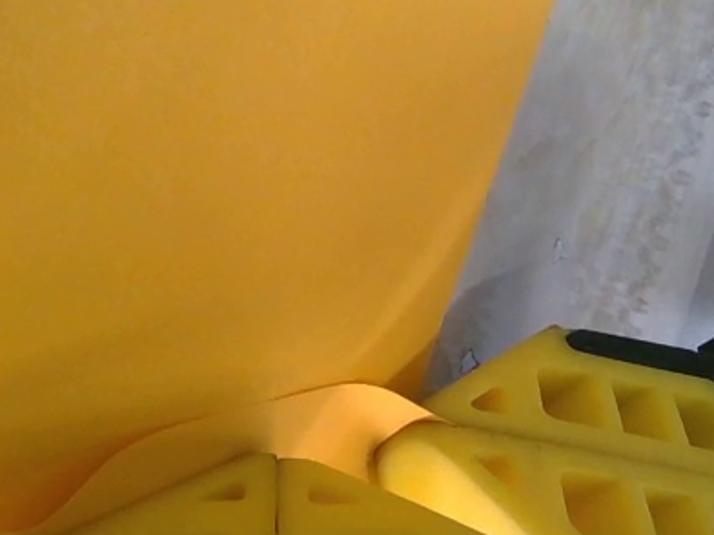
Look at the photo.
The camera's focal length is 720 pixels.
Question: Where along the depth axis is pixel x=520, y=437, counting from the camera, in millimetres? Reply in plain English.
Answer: The depth is 115mm.

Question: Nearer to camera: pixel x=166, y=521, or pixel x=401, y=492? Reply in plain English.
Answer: It's pixel x=166, y=521.

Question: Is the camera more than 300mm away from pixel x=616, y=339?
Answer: No

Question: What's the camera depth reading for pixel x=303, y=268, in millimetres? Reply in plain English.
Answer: Roughly 88mm.

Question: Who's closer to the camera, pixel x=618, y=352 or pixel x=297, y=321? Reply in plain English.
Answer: That would be pixel x=297, y=321.

